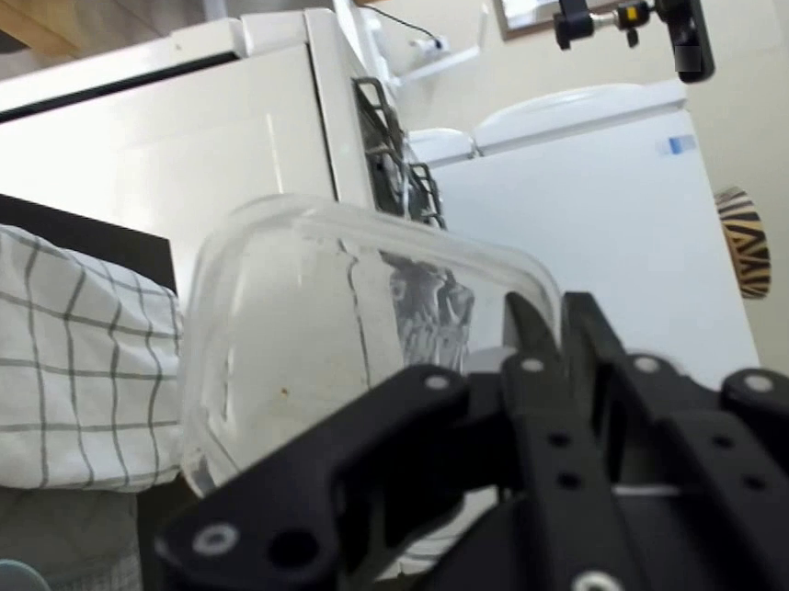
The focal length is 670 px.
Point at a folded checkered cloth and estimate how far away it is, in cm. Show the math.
Pixel: (69, 369)
Endpoints: (65, 488), (79, 253)
Size in pixels = √((79 - 65)² + (488 - 253)²) = 235 px
Actual size ≈ 14.4 cm
Depth = focal length · actual size / size in pixels = 670 · 14.4 / 235 = 41.1 cm
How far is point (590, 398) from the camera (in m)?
0.137
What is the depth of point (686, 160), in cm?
137.5
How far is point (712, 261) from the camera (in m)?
1.352
